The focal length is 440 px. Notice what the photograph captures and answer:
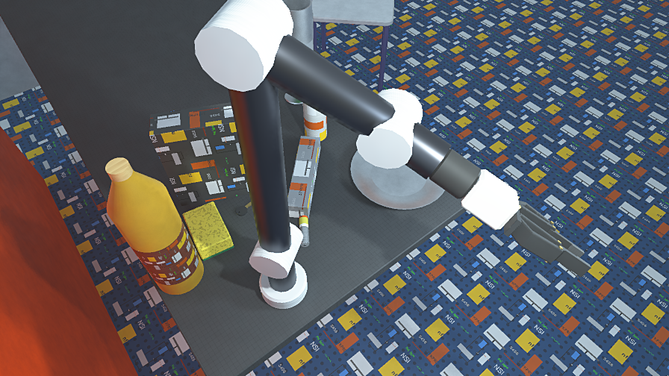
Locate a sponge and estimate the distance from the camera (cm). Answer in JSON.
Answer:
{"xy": [208, 230], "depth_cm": 84.6}

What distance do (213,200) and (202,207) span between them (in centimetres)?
6.0

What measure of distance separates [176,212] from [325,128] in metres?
0.446

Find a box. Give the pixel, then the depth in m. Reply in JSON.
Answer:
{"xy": [304, 177], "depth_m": 0.929}

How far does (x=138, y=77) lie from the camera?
3.932ft

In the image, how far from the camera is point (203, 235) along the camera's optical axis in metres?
0.839

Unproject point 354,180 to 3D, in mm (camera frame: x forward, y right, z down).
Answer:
(949, 43, -15)

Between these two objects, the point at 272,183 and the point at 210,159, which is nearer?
the point at 272,183

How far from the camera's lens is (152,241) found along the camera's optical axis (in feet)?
2.180

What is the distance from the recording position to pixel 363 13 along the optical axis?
2.251 meters

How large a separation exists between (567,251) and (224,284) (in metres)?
0.584

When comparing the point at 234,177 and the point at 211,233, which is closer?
the point at 211,233

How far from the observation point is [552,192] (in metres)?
2.114

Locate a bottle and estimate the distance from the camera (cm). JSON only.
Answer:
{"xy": [152, 228], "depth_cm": 64.5}

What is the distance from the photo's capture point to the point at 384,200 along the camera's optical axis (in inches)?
36.40

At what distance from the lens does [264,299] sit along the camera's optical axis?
792mm

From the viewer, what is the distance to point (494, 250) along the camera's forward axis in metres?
1.916

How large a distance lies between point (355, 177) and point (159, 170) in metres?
0.446

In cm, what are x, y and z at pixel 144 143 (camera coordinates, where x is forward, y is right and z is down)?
(104.4, -45.4, -10.6)

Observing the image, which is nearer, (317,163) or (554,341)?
(317,163)
